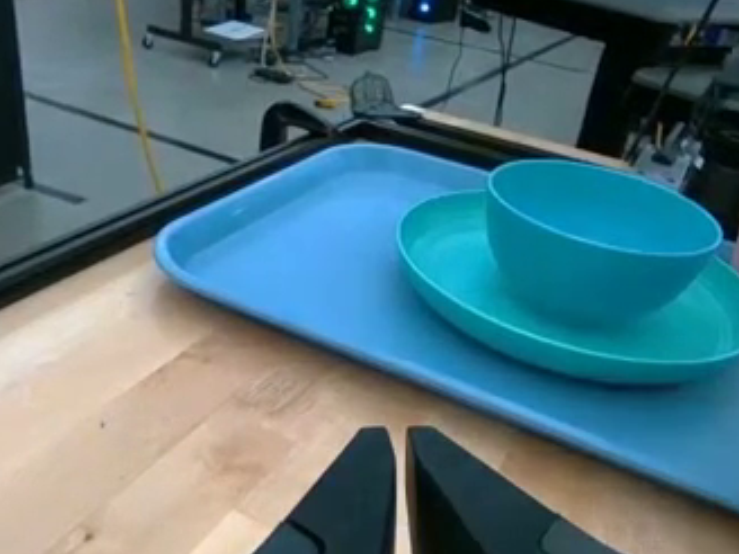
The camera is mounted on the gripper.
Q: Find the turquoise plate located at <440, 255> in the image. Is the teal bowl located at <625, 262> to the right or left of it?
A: Right.
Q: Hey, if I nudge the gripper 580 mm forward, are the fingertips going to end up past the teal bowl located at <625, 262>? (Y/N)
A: Y.
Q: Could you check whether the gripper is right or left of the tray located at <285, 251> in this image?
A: Right.
